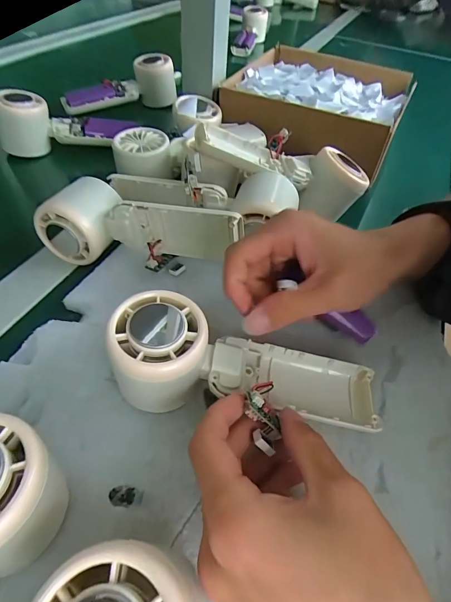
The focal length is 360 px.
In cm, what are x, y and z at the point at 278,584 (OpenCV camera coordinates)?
(1.8, 9.5, 12.0)

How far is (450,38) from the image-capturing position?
92.6cm

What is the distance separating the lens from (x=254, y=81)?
16.84 inches

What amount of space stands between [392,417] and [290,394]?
0.212 ft

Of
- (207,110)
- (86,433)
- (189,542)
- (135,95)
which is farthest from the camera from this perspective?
(135,95)

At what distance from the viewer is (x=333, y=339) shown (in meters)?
0.251

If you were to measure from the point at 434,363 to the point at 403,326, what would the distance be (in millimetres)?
34

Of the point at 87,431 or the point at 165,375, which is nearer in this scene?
the point at 165,375

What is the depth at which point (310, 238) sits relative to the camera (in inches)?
8.16

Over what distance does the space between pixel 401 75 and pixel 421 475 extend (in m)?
0.563

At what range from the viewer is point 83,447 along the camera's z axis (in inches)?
8.09

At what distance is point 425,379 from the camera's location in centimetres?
24.7

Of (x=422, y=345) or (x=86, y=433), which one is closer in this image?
(x=86, y=433)

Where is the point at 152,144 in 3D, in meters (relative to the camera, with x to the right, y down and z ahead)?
(-0.069, -0.148, 0.338)

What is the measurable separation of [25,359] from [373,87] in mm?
495

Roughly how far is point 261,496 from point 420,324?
207 millimetres

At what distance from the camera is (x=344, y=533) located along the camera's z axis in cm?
12.8

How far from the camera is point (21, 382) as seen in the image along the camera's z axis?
0.225 m

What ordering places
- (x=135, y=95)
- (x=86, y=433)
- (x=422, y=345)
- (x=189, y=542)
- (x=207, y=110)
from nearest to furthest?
(x=189, y=542) → (x=86, y=433) → (x=422, y=345) → (x=207, y=110) → (x=135, y=95)

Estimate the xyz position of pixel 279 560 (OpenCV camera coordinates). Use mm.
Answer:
(19, 88, 122)

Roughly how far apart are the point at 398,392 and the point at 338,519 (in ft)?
0.431

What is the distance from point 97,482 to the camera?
7.67 inches

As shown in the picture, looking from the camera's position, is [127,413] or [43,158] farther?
[43,158]
